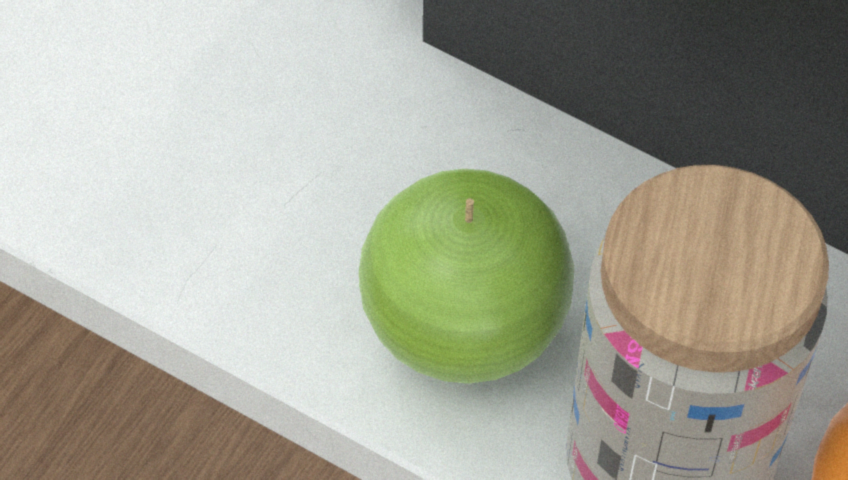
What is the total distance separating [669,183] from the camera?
576 mm

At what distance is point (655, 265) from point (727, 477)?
84mm

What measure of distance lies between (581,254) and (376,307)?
0.097 m

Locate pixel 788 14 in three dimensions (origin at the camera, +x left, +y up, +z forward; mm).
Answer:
(-117, 73, 641)

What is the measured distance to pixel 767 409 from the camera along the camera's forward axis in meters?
0.577

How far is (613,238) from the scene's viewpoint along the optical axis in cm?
56.5

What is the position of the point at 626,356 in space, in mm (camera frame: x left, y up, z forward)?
(-58, -33, 566)

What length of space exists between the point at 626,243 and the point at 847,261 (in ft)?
0.581

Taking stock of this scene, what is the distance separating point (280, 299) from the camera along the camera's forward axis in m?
0.703

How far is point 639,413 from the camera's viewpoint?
0.582 metres

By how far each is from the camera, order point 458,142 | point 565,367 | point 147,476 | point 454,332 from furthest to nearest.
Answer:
point 147,476, point 458,142, point 565,367, point 454,332

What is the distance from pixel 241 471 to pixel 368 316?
1.028 meters

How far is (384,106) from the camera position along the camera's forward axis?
75.1 cm

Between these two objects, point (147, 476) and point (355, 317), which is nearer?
point (355, 317)

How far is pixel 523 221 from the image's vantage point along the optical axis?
0.645 m

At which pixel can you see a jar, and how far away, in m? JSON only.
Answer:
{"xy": [697, 330], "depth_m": 0.548}

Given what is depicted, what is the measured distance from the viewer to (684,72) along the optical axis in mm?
692

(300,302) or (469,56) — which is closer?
(300,302)
